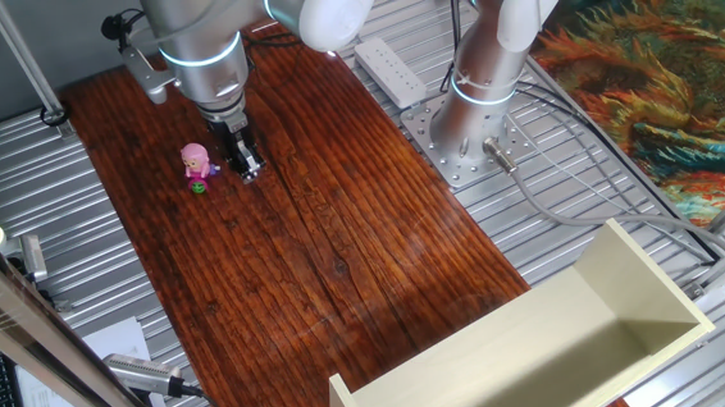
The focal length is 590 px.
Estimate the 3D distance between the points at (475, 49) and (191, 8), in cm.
55.9
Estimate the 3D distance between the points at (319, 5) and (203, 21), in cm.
13.4
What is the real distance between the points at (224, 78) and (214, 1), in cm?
11.5
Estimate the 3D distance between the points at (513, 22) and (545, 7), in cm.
6.1
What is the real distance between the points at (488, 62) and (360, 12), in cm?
43.7
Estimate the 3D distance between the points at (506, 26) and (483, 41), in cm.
6.6
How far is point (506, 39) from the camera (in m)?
0.97
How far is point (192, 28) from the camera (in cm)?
65.6
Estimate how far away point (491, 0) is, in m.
0.93
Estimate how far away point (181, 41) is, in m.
0.67
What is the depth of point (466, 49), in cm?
104.3
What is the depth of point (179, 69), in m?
0.72
